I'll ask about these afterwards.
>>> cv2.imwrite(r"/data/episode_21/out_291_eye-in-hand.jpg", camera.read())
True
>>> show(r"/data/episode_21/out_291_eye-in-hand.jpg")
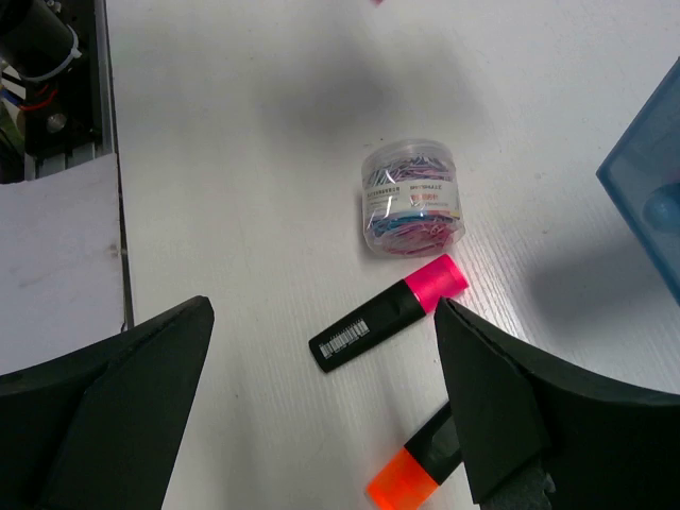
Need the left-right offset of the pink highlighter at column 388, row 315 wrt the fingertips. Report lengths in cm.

3.5cm to the right

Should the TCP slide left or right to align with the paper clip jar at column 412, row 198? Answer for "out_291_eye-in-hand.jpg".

right

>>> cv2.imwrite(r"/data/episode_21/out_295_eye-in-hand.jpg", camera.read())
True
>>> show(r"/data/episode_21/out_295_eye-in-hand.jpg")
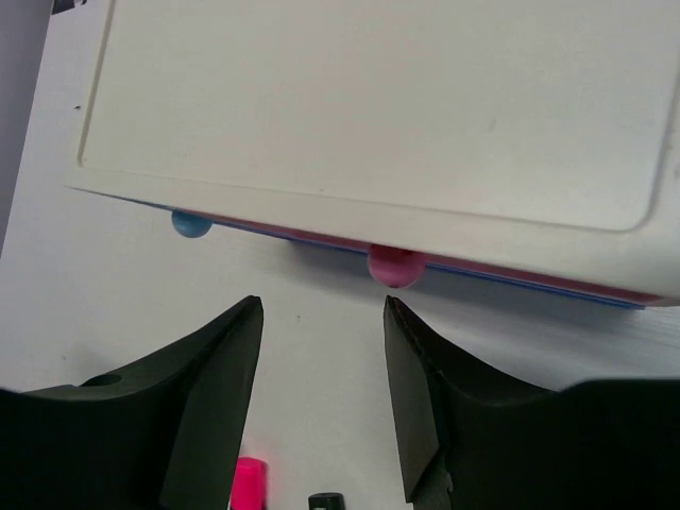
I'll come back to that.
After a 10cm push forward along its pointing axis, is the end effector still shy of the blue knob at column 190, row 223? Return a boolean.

false

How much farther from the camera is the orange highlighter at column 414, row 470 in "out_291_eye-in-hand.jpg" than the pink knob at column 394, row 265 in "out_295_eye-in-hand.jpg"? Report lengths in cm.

9.3cm

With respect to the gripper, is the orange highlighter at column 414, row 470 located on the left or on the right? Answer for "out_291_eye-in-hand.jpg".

right

